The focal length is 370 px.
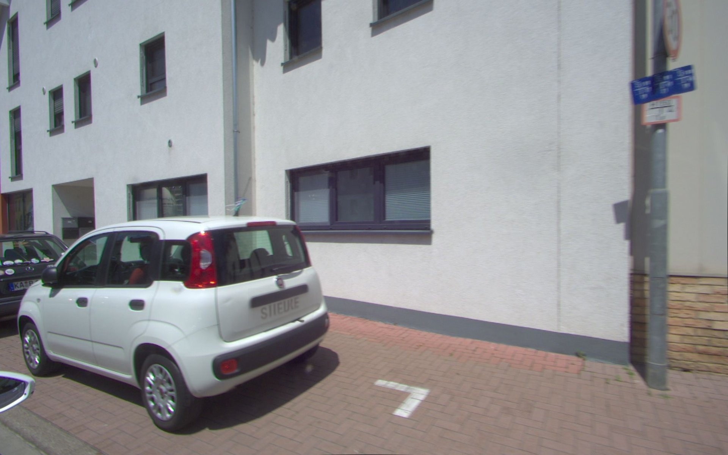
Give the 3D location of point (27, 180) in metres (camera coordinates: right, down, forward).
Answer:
(-10.70, -1.65, 11.84)

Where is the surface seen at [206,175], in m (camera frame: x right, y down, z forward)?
(-3.05, -1.10, 7.18)

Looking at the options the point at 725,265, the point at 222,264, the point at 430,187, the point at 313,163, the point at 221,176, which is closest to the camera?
the point at 222,264

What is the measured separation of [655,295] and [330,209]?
172 inches

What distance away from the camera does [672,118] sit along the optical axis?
3.04 metres

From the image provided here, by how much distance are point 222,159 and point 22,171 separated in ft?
35.4

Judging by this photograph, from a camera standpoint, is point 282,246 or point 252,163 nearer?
point 282,246

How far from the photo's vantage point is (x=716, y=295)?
331 centimetres

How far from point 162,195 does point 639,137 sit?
27.6ft

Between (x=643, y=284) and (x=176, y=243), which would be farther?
(x=643, y=284)

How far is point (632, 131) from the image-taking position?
354 cm

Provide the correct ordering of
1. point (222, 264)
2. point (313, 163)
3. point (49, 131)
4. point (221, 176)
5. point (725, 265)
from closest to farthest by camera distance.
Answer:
point (222, 264) < point (725, 265) < point (313, 163) < point (221, 176) < point (49, 131)

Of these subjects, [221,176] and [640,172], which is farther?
[221,176]

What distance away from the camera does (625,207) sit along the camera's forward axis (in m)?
3.56

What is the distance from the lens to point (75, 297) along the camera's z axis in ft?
10.7

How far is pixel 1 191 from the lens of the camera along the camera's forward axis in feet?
43.5

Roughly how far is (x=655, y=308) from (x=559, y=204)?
4.14ft

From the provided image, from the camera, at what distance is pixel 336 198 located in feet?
20.1

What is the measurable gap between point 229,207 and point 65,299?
11.7ft

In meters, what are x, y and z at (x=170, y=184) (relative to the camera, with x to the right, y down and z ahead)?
(-4.13, -1.03, 7.94)

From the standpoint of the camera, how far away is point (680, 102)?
9.95 feet

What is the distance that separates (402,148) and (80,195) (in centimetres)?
1105

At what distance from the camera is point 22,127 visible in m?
12.4
